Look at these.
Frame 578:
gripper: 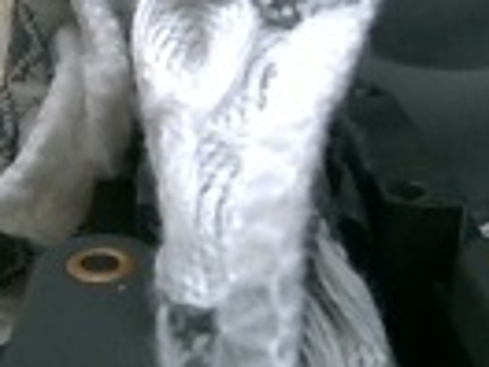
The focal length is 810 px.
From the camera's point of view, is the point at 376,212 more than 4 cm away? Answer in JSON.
{"estimate": true}
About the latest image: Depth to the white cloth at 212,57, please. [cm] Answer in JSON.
{"estimate_cm": 7.7}
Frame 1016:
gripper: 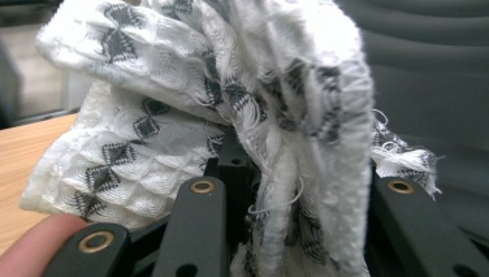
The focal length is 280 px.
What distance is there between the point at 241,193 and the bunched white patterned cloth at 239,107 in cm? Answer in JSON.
{"estimate_cm": 2.6}
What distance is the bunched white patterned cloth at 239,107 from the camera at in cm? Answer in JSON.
{"estimate_cm": 8.9}
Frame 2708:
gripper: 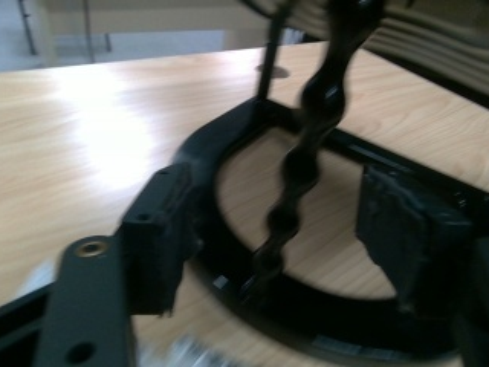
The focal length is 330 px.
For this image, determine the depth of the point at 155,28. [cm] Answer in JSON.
{"estimate_cm": 147.4}
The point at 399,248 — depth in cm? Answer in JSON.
{"estimate_cm": 8.5}
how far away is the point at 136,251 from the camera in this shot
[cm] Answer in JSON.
{"estimate_cm": 7.3}
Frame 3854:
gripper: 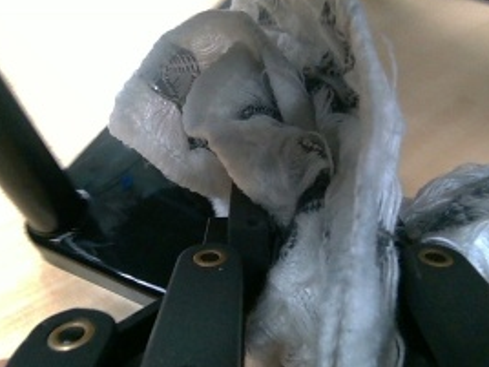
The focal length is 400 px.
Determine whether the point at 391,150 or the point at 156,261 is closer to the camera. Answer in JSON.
{"estimate": "point at 391,150"}
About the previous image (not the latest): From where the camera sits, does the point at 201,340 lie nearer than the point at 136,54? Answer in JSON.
{"estimate": true}
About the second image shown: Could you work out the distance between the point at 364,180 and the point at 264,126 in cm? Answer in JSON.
{"estimate_cm": 3.3}
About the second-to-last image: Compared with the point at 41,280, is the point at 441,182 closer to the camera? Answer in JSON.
{"estimate": false}
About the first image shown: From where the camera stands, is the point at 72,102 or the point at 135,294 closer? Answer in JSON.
{"estimate": "point at 135,294"}
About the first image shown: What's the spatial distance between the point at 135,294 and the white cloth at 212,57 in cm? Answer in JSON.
{"estimate_cm": 2.3}
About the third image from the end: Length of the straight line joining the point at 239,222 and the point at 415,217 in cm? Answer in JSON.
{"estimate_cm": 4.7}
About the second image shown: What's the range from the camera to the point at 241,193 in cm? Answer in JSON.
{"estimate_cm": 8.3}
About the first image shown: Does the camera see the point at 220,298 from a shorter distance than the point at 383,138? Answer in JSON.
{"estimate": true}
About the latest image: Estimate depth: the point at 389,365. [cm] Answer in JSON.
{"estimate_cm": 6.5}
